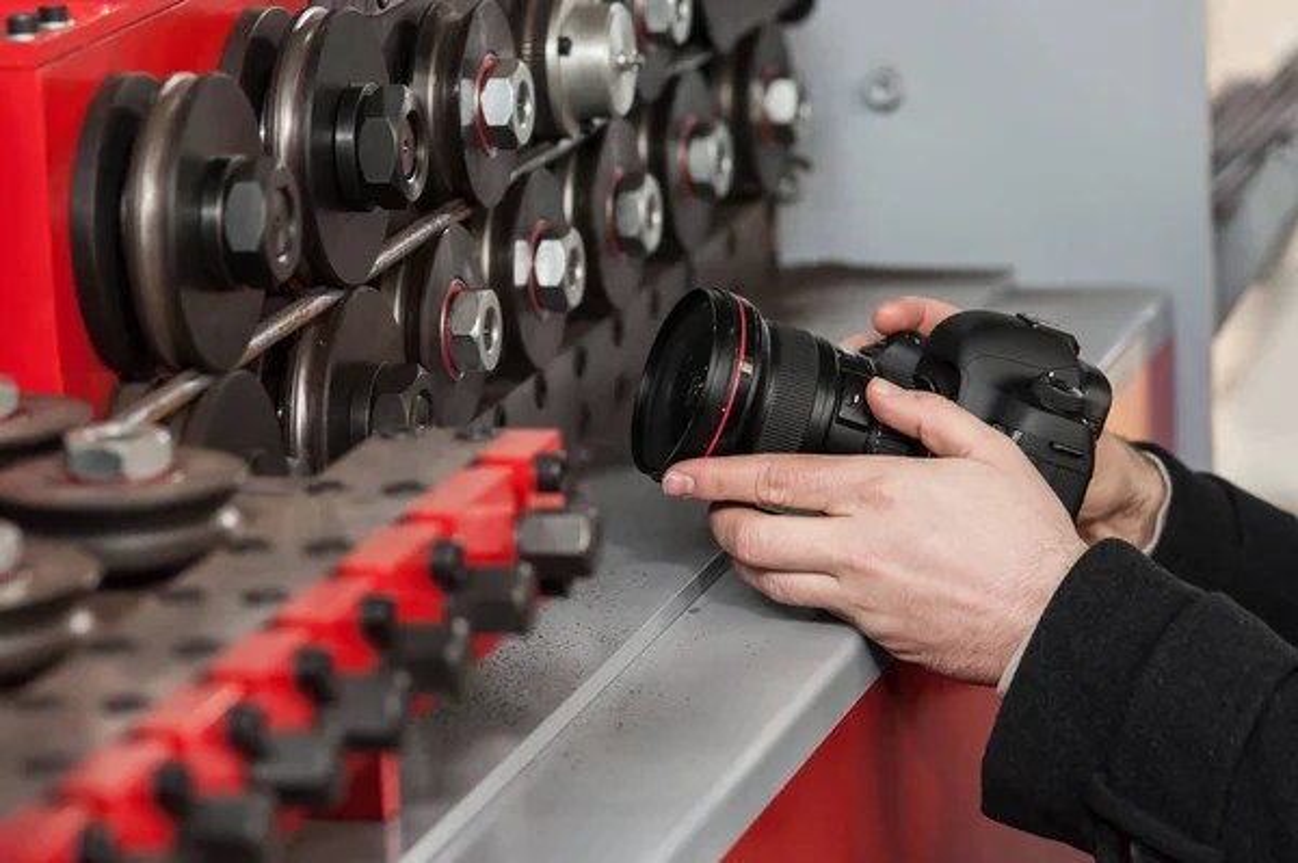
Question: The red metal block near [474, 513] — depth, in meters? No need to be exact.
Answer: 1.1 m

Question: Find the depth of the black camera near [827, 390]. In meters, please. No need to be exact.
Answer: 1.4 m

Question: So is the surface at [249, 264] further from the camera than 0.7 m, would you say?
Answer: yes

